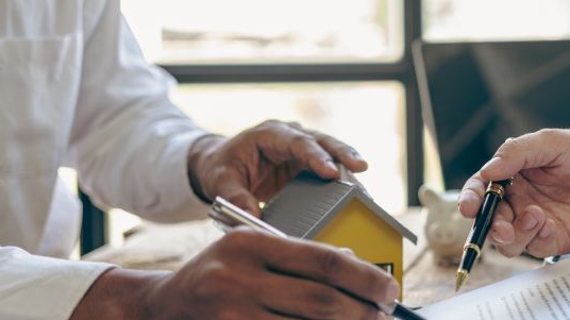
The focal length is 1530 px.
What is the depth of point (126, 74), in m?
1.332
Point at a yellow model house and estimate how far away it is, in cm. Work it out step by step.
Position in the image: (340, 220)
Edges: (277, 195), (415, 242)
Span in the image = sqrt((415 - 277)^2 + (242 - 195)^2) = 146 px
Real span ≈ 9.2 cm
Distance = focal length * real span / span in the image = 1530 * 9.2 / 146 = 96.4 cm
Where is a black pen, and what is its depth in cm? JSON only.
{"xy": [248, 220], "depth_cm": 81.7}
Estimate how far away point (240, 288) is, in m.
0.750
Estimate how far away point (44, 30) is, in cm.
126.5
